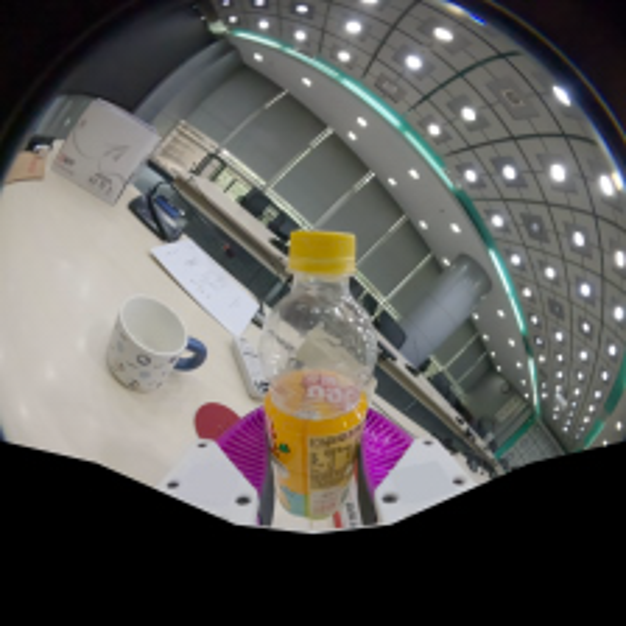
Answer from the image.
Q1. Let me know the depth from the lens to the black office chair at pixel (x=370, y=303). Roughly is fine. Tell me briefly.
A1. About 6059 mm.

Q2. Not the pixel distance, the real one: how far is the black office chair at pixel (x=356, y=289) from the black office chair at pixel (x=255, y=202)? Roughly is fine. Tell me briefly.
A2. Best guess: 2992 mm.

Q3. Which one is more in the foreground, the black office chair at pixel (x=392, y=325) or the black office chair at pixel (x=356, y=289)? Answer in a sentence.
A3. The black office chair at pixel (x=392, y=325) is nearer.

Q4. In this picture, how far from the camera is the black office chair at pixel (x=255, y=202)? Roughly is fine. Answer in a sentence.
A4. It's roughly 4176 mm from the lens.

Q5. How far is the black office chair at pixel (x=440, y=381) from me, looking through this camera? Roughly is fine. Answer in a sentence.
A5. The depth is 3600 mm.

